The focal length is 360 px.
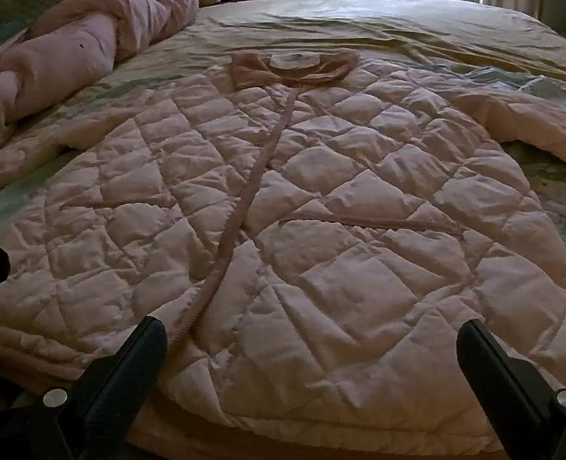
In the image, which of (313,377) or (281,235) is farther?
(281,235)

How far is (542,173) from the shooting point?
329 mm

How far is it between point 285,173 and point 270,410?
0.220 meters

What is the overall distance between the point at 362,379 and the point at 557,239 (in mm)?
190

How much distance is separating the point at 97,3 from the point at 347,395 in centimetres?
121.8

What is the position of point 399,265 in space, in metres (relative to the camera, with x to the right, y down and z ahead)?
(0.076, 0.024, 0.226)

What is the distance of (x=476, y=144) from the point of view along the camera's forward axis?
0.332 meters

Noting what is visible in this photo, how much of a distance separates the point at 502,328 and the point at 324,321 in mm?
107

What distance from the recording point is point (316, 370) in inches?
7.01

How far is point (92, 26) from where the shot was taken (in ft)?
2.723

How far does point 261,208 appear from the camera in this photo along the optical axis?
0.296 metres

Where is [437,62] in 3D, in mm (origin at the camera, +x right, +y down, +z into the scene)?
(306, -339, 616)

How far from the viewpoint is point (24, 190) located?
17.60 inches

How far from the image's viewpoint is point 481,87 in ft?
1.420

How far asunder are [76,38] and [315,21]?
72.7cm

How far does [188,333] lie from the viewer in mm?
208

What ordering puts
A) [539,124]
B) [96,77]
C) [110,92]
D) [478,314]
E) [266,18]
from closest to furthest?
[478,314]
[539,124]
[110,92]
[96,77]
[266,18]

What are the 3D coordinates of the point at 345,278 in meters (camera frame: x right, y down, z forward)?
(0.039, 0.031, 0.223)

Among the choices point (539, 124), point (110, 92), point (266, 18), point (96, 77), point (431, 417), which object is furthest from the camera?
point (266, 18)

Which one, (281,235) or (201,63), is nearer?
(281,235)

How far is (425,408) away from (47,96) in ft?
3.400

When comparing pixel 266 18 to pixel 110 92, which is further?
pixel 266 18

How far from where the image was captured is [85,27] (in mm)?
809
